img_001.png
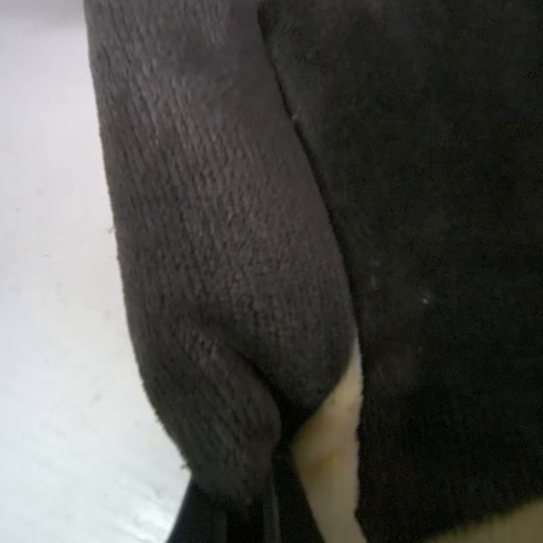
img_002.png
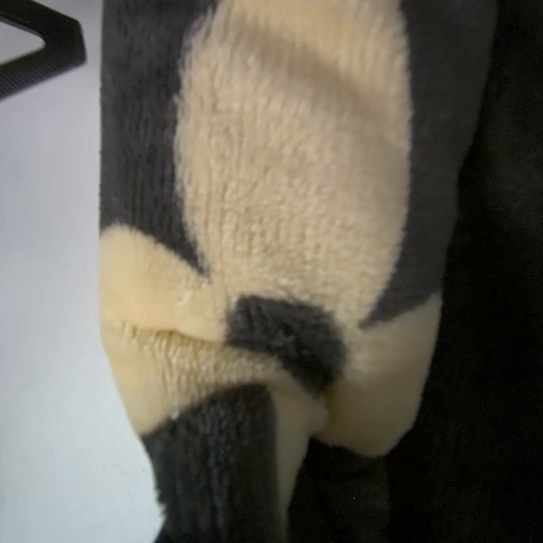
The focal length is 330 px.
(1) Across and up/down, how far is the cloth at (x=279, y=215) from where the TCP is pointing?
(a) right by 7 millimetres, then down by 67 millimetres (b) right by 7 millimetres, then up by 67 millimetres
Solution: b
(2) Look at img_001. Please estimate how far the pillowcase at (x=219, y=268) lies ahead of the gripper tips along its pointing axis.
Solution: 6 millimetres.
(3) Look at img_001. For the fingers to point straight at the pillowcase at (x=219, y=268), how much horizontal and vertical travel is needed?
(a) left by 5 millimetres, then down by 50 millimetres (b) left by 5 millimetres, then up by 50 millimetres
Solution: b
